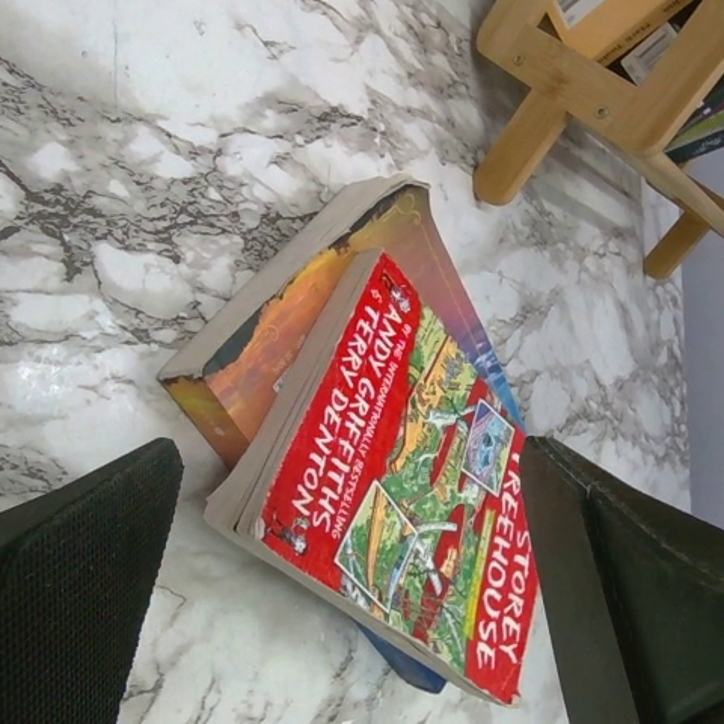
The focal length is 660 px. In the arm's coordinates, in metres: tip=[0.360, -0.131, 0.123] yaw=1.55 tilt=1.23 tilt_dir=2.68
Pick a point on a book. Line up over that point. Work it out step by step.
Book: pixel (367, 496)
Where the gripper would land: (100, 455)
Gap right in the image ≈ 0.087 m
Gap up in the image ≈ -0.015 m
Image right, in the arm's axes = (cos(yaw), sin(yaw)) = (cos(1.55), sin(1.55)) = (0.021, 1.000)
Image up, in the arm's axes = (-sin(yaw), cos(yaw)) = (-1.000, 0.021)
Move = gap right × image right + gap up × image up = 0.087 × (0.021, 1.000) + (-0.015) × (-1.000, 0.021) = (0.017, 0.087) m
Target = tip + move = (0.360, -0.131) + (0.017, 0.087) = (0.377, -0.044) m
Distance to move = √(0.017² + 0.087²) = 0.089 m
Lined up before moving (within 0.02 m)? 0.089 ≥ 0.02, so no
